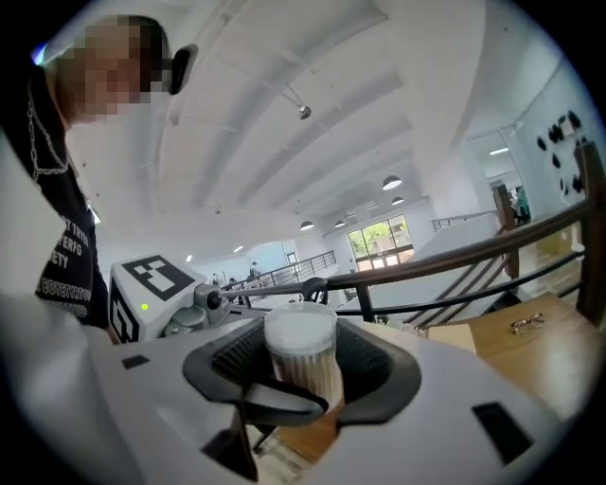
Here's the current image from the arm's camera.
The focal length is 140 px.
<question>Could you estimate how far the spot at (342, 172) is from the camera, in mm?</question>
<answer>4257 mm</answer>
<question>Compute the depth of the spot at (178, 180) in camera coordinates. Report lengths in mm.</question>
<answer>2415 mm</answer>
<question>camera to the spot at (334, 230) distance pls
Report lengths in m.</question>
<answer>6.284 m</answer>
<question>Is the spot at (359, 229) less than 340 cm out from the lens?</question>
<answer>no</answer>
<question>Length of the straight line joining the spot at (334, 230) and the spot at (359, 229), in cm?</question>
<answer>114.6 cm</answer>
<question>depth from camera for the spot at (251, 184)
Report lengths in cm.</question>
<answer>389.2 cm</answer>
